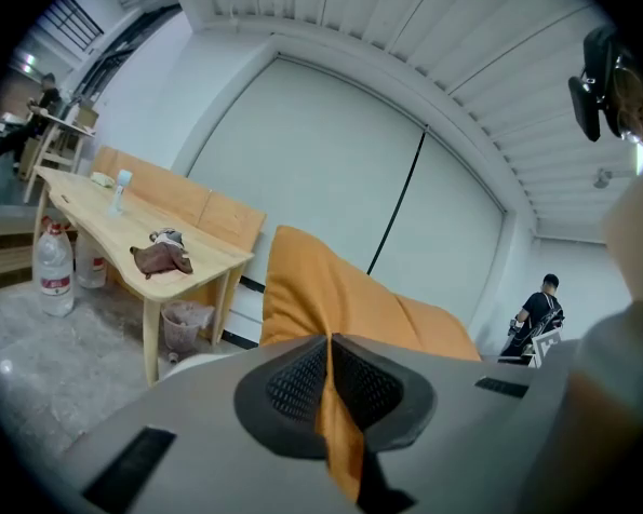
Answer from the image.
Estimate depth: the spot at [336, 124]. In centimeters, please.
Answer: ~118.0 cm
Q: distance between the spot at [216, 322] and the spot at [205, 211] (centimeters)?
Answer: ~73.4 cm
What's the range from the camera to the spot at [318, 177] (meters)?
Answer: ~1.215 m
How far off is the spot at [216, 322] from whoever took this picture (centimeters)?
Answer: ~93.2 cm
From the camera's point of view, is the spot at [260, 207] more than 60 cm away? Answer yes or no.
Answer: yes
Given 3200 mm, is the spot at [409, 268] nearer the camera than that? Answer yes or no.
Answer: yes
